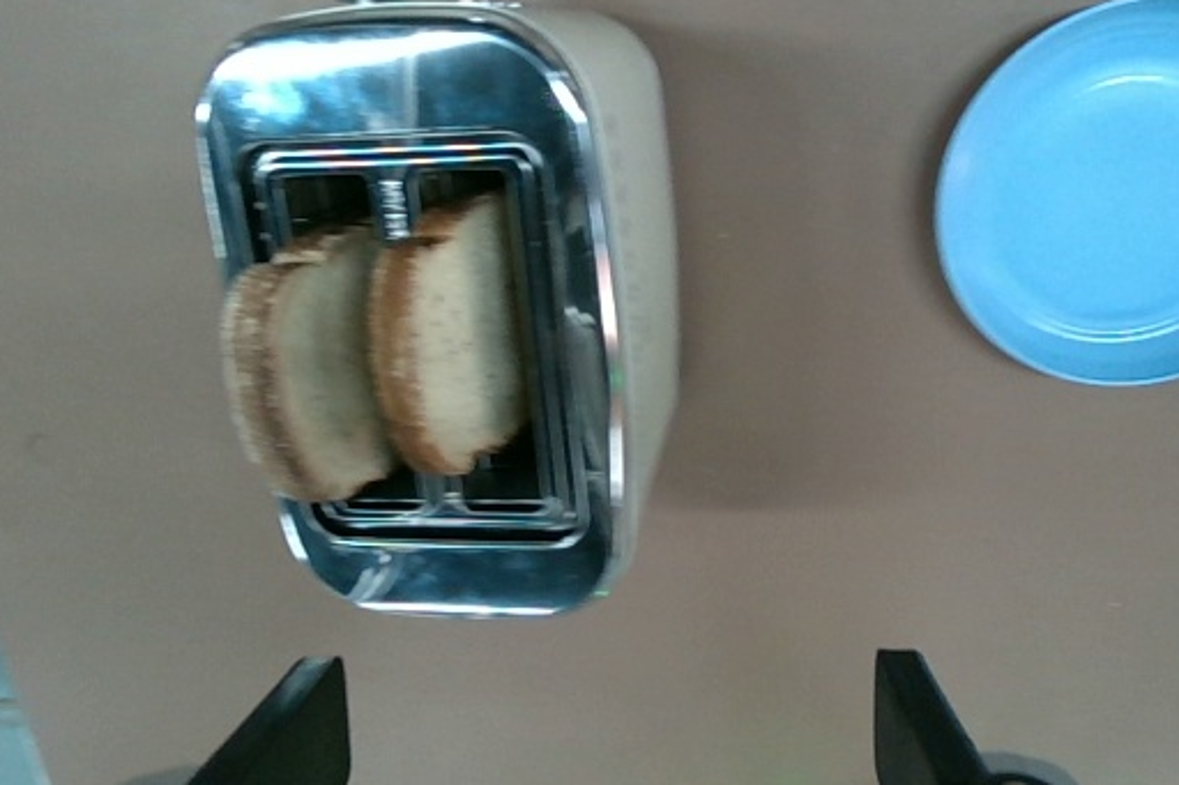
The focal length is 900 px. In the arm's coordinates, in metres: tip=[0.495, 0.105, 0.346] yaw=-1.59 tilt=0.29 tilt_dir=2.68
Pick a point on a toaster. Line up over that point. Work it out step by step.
Toaster: at (376, 107)
Going straight down, the gripper lands at: (733, 225)
Gap right in the image ≈ -0.113 m
Gap up in the image ≈ 0.085 m
Image right, in the arm's axes = (cos(yaw), sin(yaw)) = (cos(-1.59), sin(-1.59)) = (-0.019, -1.000)
Image up, in the arm's axes = (-sin(yaw), cos(yaw)) = (1.000, -0.019)
Move = gap right * image right + gap up * image up = -0.113 * (-0.019, -1.000) + 0.085 * (1.000, -0.019) = (0.087, 0.111) m
New position = tip + move = (0.495, 0.105) + (0.087, 0.111) = (0.582, 0.216) m
Distance to move = sqrt(0.087^2 + 0.111^2) = 0.141 m
Lined up before the move (within 0.02 m)? 0.141 >= 0.02, so no
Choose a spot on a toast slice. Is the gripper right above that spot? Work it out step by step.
Toast slice: at (293, 323)
Going straight down, the gripper lands at: (733, 225)
Gap right in the image ≈ -0.140 m
Gap up in the image ≈ 0.014 m, after correcting for the viewing angle (in raw pixels, the point is below the landing spot)
Image right, in the arm's axes = (cos(yaw), sin(yaw)) = (cos(-1.59), sin(-1.59)) = (-0.019, -1.000)
Image up, in the arm's axes = (-sin(yaw), cos(yaw)) = (1.000, -0.019)
Move = gap right * image right + gap up * image up = -0.140 * (-0.019, -1.000) + 0.014 * (1.000, -0.019) = (0.017, 0.140) m
New position = tip + move = (0.495, 0.105) + (0.017, 0.140) = (0.512, 0.245) m
Distance to move = sqrt(0.017^2 + 0.140^2) = 0.141 m
Lined up (within 0.02 m)? 0.141 >= 0.02, so no
